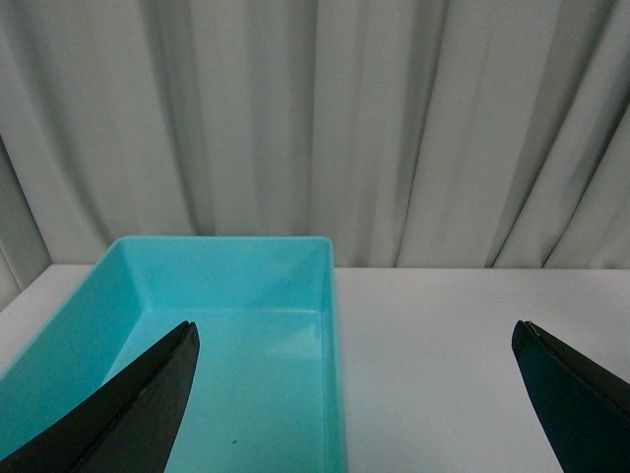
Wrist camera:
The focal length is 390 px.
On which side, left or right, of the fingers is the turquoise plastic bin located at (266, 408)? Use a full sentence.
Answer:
With respect to the fingers, the turquoise plastic bin located at (266, 408) is located on the left.
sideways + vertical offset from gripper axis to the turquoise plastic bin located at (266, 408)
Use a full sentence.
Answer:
The in-plane displacement from the gripper axis to the turquoise plastic bin located at (266, 408) amounts to 5.5 centimeters left and 25.5 centimeters down.
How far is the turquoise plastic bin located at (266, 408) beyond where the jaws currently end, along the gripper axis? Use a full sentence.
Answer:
In the gripper's forward direction, the gap from the tips to the turquoise plastic bin located at (266, 408) measures 16.7 centimeters.
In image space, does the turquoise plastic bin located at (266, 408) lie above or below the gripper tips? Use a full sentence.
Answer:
In the image, the turquoise plastic bin located at (266, 408) is below the gripper tips.
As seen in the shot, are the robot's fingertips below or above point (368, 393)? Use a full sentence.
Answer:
The robot's fingertips appear above point (368, 393) in the shot.
